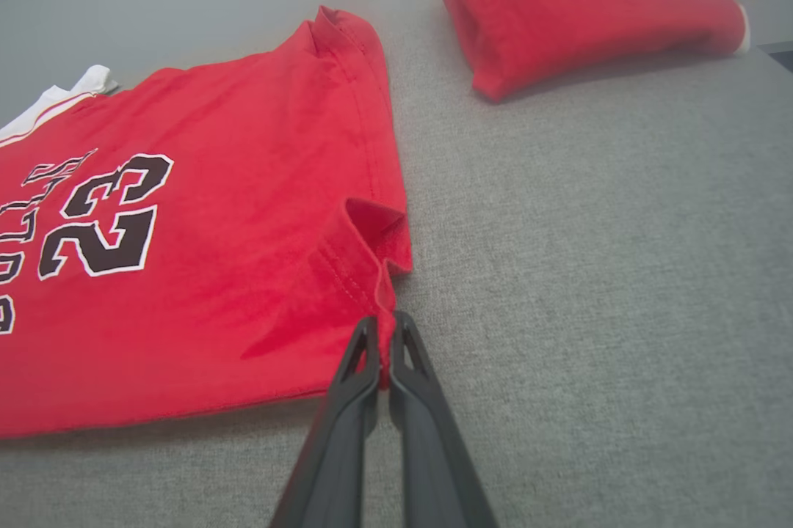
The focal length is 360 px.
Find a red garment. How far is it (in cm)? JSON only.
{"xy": [529, 39], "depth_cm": 18.3}
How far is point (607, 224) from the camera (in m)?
0.154
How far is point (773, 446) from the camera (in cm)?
10.7
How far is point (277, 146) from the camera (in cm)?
21.4
